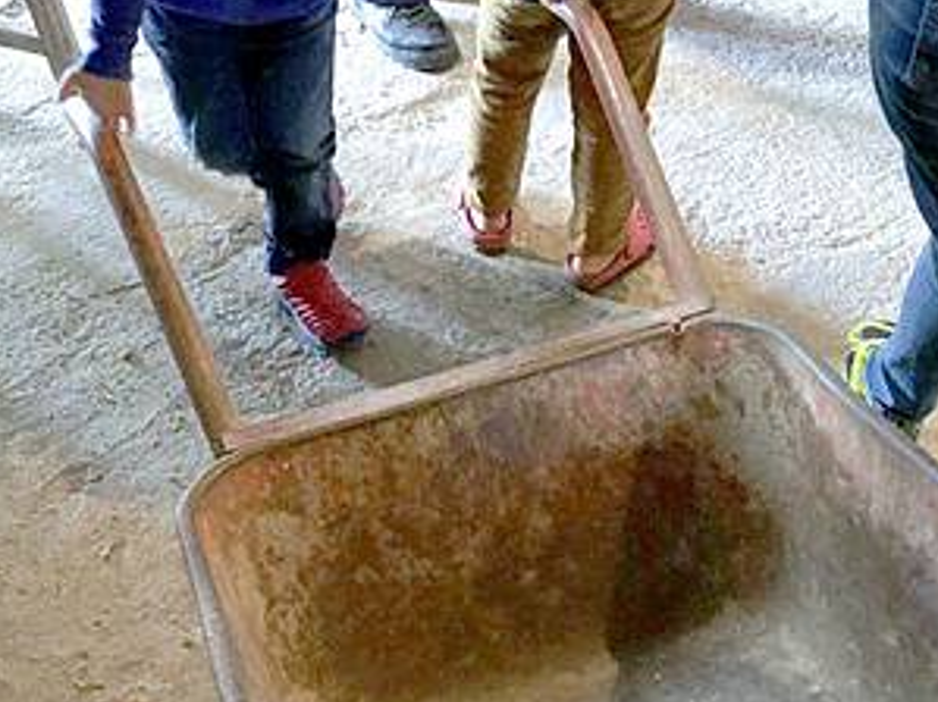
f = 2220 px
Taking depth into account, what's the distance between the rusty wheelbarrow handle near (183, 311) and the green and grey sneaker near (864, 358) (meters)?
0.9 metres
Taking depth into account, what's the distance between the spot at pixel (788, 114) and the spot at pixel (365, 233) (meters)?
0.6 metres
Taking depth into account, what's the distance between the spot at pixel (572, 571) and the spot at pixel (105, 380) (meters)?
0.9 metres
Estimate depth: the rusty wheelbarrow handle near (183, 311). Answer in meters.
1.8 metres
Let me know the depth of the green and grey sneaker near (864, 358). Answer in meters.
2.4 metres
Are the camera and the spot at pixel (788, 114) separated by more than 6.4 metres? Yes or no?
No
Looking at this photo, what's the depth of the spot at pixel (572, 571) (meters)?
2.0 metres
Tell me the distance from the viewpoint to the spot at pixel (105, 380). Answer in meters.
2.6 metres
